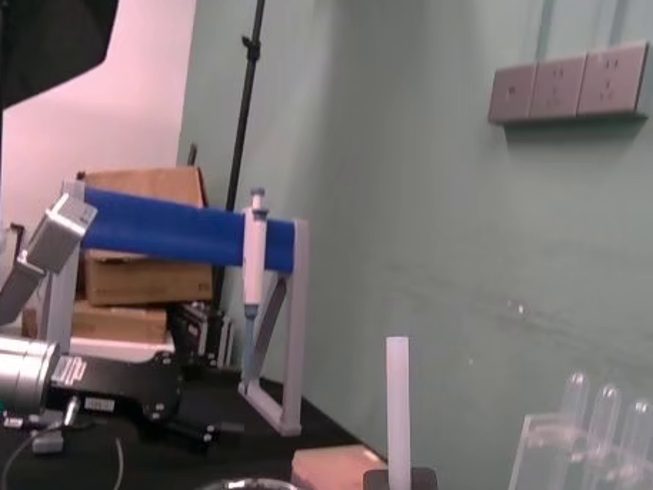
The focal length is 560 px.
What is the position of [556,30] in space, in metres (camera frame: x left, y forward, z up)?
(-0.358, 0.873, 0.333)

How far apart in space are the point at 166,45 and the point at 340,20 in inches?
56.39

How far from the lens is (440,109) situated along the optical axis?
1096 millimetres

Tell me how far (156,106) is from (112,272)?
1.02 meters

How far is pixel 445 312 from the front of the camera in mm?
1016

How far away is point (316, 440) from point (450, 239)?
0.48 m

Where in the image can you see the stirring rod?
(397, 422)

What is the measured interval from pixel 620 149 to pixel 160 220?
2.000 feet

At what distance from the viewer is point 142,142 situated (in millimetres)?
2654

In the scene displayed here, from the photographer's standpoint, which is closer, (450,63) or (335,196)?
(450,63)

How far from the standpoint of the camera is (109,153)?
260.0 cm

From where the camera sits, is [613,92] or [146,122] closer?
[613,92]

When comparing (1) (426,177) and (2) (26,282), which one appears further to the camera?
(1) (426,177)

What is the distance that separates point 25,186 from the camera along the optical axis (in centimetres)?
246.9

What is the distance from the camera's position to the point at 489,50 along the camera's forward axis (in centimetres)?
99.7

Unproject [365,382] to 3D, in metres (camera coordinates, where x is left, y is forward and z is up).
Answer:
(-0.085, 1.208, -0.300)

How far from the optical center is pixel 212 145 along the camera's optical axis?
2.31 m

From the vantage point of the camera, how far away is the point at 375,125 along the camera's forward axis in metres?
1.29
